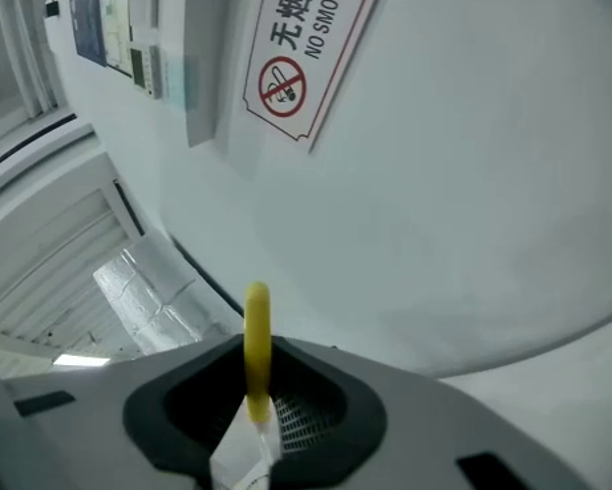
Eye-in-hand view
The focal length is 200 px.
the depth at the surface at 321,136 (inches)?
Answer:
Around 7.9 in.
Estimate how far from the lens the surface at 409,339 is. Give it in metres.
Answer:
The surface at 409,339 sits about 0.297 m away.
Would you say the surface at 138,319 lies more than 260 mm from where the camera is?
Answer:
yes
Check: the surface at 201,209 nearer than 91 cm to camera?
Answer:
yes
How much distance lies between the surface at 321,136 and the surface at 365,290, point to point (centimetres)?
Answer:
The distance is about 21.7 cm.
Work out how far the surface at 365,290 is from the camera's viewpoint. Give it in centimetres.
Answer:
Depth: 29.7 cm.
